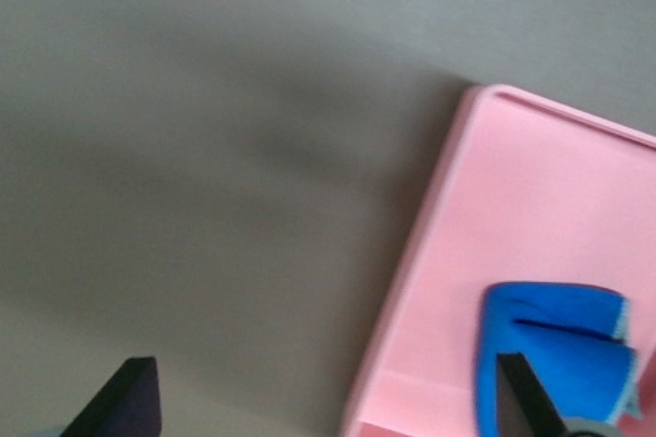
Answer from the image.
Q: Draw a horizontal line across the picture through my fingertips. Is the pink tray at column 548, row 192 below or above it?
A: Above.
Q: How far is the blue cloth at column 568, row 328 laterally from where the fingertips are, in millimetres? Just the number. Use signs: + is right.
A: 170
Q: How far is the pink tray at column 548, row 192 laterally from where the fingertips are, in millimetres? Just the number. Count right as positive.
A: 152
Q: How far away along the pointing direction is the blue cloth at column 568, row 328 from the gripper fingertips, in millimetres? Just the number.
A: 267
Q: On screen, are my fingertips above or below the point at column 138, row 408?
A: Above.
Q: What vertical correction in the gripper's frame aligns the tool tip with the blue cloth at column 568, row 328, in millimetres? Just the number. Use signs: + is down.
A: 107
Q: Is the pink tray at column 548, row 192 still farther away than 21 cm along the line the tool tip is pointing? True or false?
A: True.
